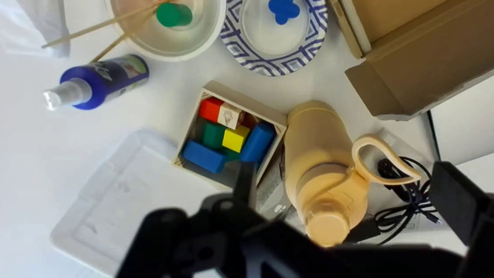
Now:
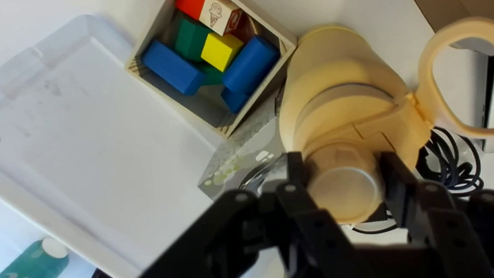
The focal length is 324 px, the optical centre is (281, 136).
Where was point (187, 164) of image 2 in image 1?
hidden
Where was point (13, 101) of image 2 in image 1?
[100, 203]
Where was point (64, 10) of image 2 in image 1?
[120, 130]
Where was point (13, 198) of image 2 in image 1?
[111, 271]
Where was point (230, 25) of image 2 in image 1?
[239, 121]
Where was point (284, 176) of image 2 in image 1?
[295, 220]
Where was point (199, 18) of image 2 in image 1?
[217, 121]
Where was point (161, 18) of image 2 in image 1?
[192, 126]
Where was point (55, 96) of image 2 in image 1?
[126, 192]
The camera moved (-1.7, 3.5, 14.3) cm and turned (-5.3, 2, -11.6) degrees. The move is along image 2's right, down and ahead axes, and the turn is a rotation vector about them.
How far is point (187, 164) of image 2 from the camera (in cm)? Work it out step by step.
Same point in image 1: hidden, so can't triangulate
Estimated depth ≈ 42.3 cm
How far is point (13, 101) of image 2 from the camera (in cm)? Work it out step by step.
Same point in image 1: (100, 203)
Lens distortion: small
Without the rotation = (100, 203) rotated by (5.3, -2, 11.6) degrees = (80, 134)
Shift in x = 80 − 13 = 67 px
Pixels from centre = 80 − 281 = -201 px
Depth = (focal length × move right − pixels from centre × move ahead) / shift = (324 × (-1.7) − (-201) × 14.3) / 67 = (-550.8 − (-2874.3)) / 67 = 2323.5 / 67 = 34.7 cm
